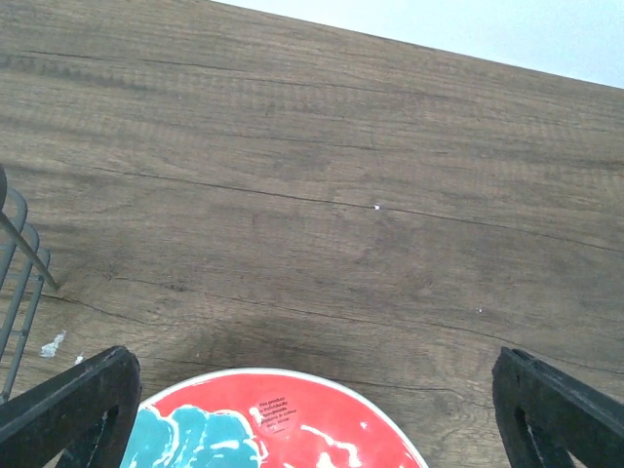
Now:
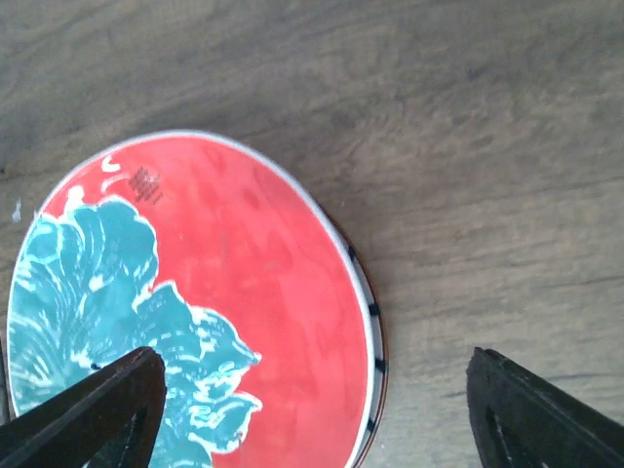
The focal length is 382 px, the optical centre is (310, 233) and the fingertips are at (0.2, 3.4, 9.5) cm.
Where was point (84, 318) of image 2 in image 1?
out of view
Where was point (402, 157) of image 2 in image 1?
[479, 459]
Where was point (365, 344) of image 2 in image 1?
out of view
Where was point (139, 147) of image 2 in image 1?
[288, 380]
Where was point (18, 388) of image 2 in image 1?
out of view
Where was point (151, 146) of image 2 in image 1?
[299, 384]
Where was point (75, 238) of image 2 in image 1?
[166, 439]
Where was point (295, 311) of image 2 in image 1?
out of view
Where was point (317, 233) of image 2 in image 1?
out of view
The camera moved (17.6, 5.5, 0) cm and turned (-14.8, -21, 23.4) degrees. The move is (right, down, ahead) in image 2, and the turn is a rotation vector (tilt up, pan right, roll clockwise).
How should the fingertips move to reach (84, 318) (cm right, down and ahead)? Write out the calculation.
Same point in image 1: out of view, so can't triangulate
Depth by eye ≈ 22.4 cm
Right of the camera = (x − centre x) × depth ÷ focal length = (84 − 310) × 22.4 ÷ 382 = -13.3 cm
Down from the camera = (y − centre y) × depth ÷ focal length = (318 − 233) × 22.4 ÷ 382 = 5.0 cm
From the fingertips = (right, down, depth) − fingertips = (-13.3, 5.0, 22.4) − (0.2, 3.4, 9.5) = (-13.5, 1.6, 12.9) cm
Would closing now pinch that exact spot? no
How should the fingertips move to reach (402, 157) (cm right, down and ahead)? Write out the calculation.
Same point in image 1: (479, 459)
Lens distortion: small
Corrected for the turn = (479, 459) rotated by (14.8, 21, -23.4) degrees = (737, 261)
Parallax in x = 737 − 402 = 335 px
Pixels from centre = 737 − 310 = 427 px
Depth = (focal length × move right − pixels from centre × move ahead) ÷ parallax = (382 × 17.6 − 427 × 0) ÷ 335 = (6723.2 − 0) ÷ 335 = 6723.2 ÷ 335 = 20.1 cm
Right of the camera = (x − centre x) × depth ÷ focal length = (402 − 310) × 20.1 ÷ 382 = 4.8 cm
Down from the camera = (y − centre y) × depth ÷ focal length = (157 − 233) × 20.1 ÷ 382 = -4.0 cm
From the fingertips = (right, down, depth) − fingertips = (4.8, -4.0, 20.1) − (0.2, 3.4, 9.5) = (4.6, -7.4, 10.6) cm
Would closing now pinch that exact spot? no
